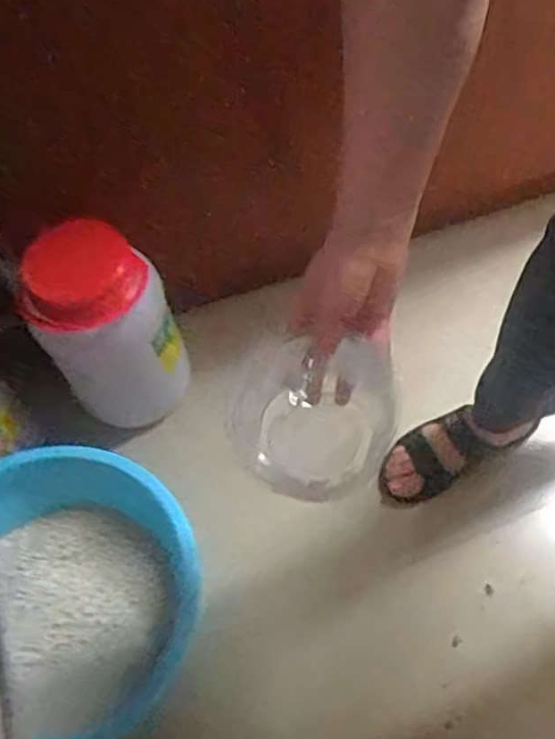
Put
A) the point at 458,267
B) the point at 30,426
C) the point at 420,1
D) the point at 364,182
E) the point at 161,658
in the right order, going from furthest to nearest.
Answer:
1. the point at 458,267
2. the point at 30,426
3. the point at 161,658
4. the point at 364,182
5. the point at 420,1

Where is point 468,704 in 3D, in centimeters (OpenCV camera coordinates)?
(22.8, 39.9, 80.7)

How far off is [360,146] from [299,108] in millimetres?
626

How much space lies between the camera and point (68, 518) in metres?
0.938

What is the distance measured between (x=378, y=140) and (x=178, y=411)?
2.148 ft

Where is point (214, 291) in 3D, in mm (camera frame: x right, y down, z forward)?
(-96, -120, 1071)

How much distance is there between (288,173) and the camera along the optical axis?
108.0cm

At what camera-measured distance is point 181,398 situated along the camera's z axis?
3.454 feet

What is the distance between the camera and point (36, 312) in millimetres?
836

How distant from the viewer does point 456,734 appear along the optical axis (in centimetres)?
78.6

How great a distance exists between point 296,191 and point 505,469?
0.523 m

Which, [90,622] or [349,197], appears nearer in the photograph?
[349,197]

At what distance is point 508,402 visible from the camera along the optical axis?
87.8 centimetres

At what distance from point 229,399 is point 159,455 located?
0.137m

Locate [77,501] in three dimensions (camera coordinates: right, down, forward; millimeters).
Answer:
(-270, 178, 935)

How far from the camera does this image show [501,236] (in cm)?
113.3

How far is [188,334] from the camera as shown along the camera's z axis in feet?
3.468

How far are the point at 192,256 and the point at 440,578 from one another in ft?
1.896

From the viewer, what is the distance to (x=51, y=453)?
89.9 cm

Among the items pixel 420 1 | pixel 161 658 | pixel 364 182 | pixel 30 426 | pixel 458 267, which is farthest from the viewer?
pixel 458 267

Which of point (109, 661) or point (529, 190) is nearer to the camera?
point (109, 661)

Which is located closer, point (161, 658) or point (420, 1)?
point (420, 1)

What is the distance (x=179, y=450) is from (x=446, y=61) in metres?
0.730
